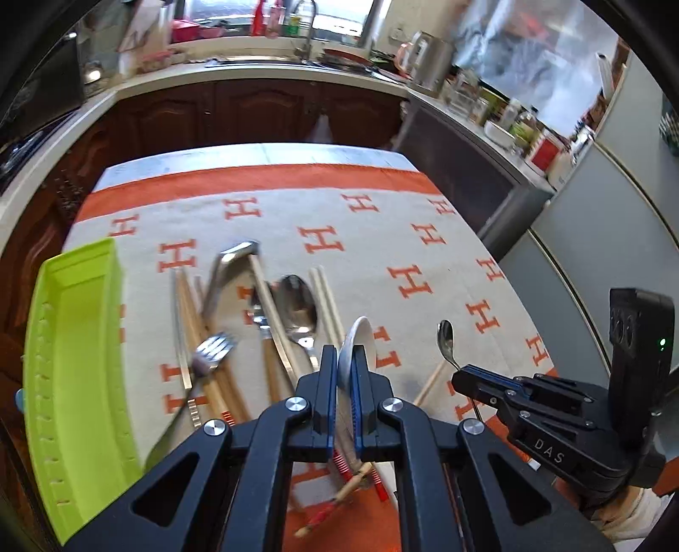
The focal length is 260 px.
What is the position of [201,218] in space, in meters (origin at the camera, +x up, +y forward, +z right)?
(0.091, 0.297, -0.177)

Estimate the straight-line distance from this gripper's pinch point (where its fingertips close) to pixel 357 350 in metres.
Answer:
0.017

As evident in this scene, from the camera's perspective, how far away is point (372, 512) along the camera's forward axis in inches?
6.21

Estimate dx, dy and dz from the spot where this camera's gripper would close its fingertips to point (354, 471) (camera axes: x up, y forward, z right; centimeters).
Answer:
(-11.6, 4.7, 1.3)

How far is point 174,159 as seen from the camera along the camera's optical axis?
1.211 ft

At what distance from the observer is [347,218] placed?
356 mm

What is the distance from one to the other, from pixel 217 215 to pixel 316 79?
0.737 metres

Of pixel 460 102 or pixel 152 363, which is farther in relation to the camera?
pixel 460 102

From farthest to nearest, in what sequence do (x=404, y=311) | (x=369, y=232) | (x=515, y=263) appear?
(x=515, y=263)
(x=369, y=232)
(x=404, y=311)

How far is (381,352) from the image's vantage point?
25.1 centimetres

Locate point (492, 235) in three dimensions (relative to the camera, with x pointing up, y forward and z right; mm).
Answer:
(158, 680, 465)

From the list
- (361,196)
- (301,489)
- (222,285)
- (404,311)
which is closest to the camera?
(301,489)

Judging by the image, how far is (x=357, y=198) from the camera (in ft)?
1.288

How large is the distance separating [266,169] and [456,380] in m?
0.399

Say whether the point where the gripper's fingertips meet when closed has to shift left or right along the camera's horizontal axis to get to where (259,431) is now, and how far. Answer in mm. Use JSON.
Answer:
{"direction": "left", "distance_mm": 23}

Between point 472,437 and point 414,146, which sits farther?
point 414,146

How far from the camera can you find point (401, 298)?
0.972 ft

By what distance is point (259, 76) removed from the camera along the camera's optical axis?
23.96 inches

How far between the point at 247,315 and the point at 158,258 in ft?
0.439

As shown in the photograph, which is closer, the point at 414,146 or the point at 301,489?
the point at 301,489

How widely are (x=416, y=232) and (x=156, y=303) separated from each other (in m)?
0.359

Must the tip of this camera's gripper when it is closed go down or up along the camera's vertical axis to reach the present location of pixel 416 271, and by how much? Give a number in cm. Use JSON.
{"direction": "up", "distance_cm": 5.7}

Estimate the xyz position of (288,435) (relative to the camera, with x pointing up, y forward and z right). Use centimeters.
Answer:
(-4.4, 6.9, -1.5)

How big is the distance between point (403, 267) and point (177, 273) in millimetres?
270

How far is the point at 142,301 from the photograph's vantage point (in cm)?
21.5

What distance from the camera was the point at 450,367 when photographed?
257mm

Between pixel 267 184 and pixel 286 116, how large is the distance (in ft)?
2.050
